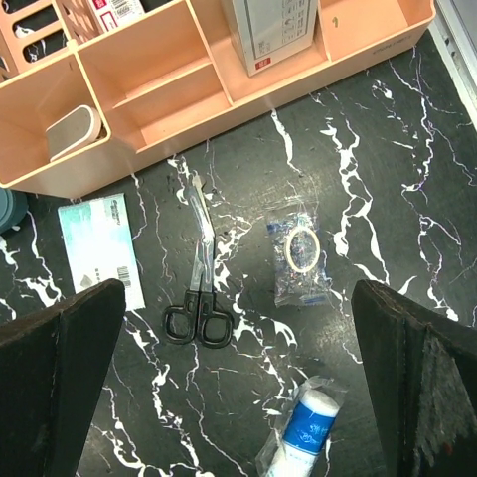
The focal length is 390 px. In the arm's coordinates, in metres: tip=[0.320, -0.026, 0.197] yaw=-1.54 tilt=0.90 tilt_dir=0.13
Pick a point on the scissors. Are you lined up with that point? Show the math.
Scissors: at (199, 288)
Spot straight below the gripper: (267, 264)
Offset right in the image ≈ -0.059 m
Offset up in the image ≈ -0.021 m
Image right, in the arm's axes = (cos(yaw), sin(yaw)) = (cos(-1.54), sin(-1.54)) = (0.031, -1.000)
Image up, in the arm's axes = (-sin(yaw), cos(yaw)) = (1.000, 0.031)
Move = offset right * image right + offset up * image up = -0.059 * (0.031, -1.000) + (-0.021) * (1.000, 0.031) = (-0.023, 0.058) m
Goal = tip + move = (0.320, -0.026) + (-0.023, 0.058) = (0.297, 0.032) m
Length of the move = sqrt((-0.023)^2 + 0.058^2) = 0.062 m
Lined up (within 0.02 m)? 0.062 >= 0.02, so no
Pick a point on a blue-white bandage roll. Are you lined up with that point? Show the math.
Blue-white bandage roll: at (308, 432)
Spot straight below the gripper: (267, 264)
Offset right in the image ≈ 0.034 m
Offset up in the image ≈ -0.130 m
Image right, in the arm's axes = (cos(yaw), sin(yaw)) = (cos(-1.54), sin(-1.54)) = (0.031, -1.000)
Image up, in the arm's axes = (-sin(yaw), cos(yaw)) = (1.000, 0.031)
Move = offset right * image right + offset up * image up = 0.034 * (0.031, -1.000) + (-0.130) * (1.000, 0.031) = (-0.129, -0.038) m
Goal = tip + move = (0.320, -0.026) + (-0.129, -0.038) = (0.191, -0.064) m
Length of the move = sqrt((-0.129)^2 + (-0.038)^2) = 0.134 m
Lined up (within 0.02 m)? 0.134 >= 0.02, so no
